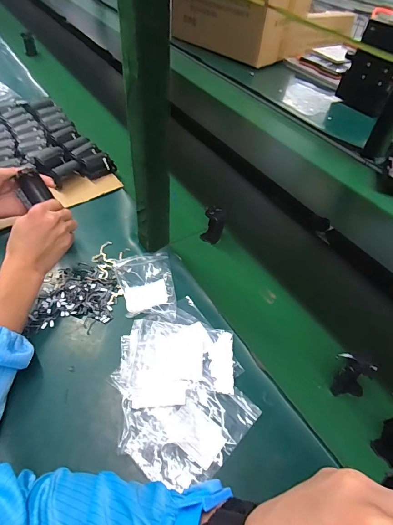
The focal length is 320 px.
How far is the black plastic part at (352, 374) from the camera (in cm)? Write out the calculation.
Endpoints: (346, 352), (336, 396)
Real size ≈ 6.4 cm
Size in the image = √((346 − 336)² + (396 − 352)²) = 45 px
Depth = focal length × real size ÷ size in the image = 320 × 6.4 ÷ 45 = 45.5 cm
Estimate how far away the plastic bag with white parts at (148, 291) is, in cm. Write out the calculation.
Endpoints: (158, 251), (158, 319)
Real size ≈ 11.3 cm
Size in the image = 319 − 251 = 68 px
Depth = focal length × real size ÷ size in the image = 320 × 11.3 ÷ 68 = 53.2 cm
